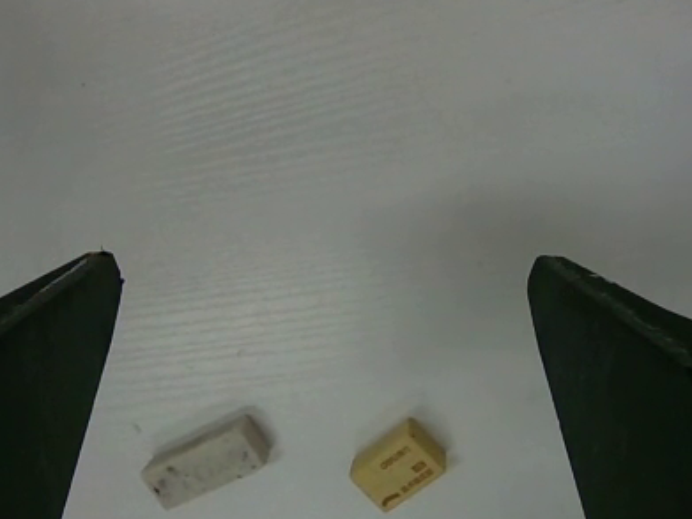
**Question:** If the image were spun a whole turn in its own plane, would the small tan eraser at column 402, row 463 lie to the left or right of the whitish speckled eraser at column 229, row 450?
**Answer:** Right

**Question:** If the small tan eraser at column 402, row 463 tows the whitish speckled eraser at column 229, row 450 behind it, which way is the pair heading in the image, right or left?
**Answer:** Right

